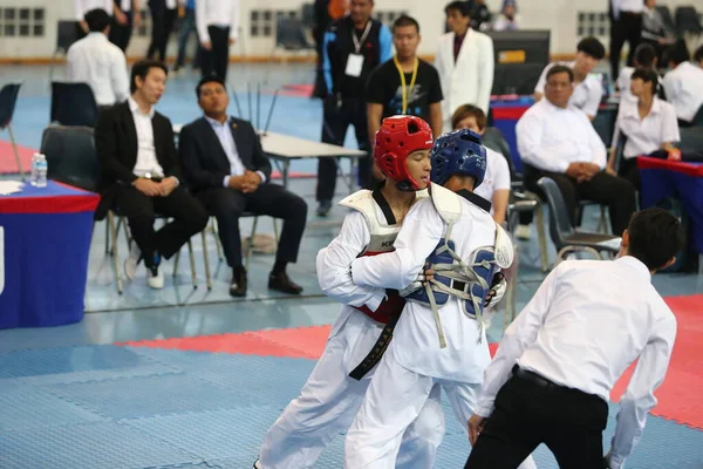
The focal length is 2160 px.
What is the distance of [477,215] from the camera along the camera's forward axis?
719cm

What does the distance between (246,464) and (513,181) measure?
722cm

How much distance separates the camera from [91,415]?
10097 millimetres

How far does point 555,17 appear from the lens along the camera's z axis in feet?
145

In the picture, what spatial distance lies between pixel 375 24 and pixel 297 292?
462cm

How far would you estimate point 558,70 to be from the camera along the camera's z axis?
1602 cm

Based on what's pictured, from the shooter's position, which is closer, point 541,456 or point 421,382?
point 421,382

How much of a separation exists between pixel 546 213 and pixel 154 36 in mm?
15896

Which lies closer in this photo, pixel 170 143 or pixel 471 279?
pixel 471 279

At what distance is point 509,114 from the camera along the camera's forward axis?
65.6 feet

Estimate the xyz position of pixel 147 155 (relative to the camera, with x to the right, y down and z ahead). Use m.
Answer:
(-1.37, -0.53, 14.45)

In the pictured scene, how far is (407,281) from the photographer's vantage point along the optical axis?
6869mm

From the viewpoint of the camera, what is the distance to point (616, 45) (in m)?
32.2

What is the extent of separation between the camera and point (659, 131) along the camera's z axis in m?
17.2

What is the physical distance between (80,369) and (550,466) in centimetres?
313

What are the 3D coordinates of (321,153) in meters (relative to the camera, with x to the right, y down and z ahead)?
(-0.22, -0.61, 16.23)

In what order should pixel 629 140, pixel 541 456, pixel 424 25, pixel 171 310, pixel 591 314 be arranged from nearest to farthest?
1. pixel 591 314
2. pixel 541 456
3. pixel 171 310
4. pixel 629 140
5. pixel 424 25

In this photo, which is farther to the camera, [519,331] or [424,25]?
[424,25]

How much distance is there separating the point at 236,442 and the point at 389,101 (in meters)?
7.07

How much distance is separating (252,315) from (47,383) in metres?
2.64

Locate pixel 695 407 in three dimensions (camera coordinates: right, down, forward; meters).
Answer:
(1.73, 0.87, 10.91)

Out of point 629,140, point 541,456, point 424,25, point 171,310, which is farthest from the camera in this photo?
point 424,25

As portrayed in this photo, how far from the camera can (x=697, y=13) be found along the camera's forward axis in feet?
145
